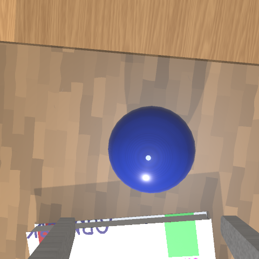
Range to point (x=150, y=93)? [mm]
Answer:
262 mm
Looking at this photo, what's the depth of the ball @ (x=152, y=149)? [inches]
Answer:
7.9 in
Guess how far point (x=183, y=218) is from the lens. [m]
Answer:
0.262 m
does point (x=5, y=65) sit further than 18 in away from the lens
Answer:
no
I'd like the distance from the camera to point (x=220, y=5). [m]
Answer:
0.973 m
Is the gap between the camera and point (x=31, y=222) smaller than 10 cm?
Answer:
no
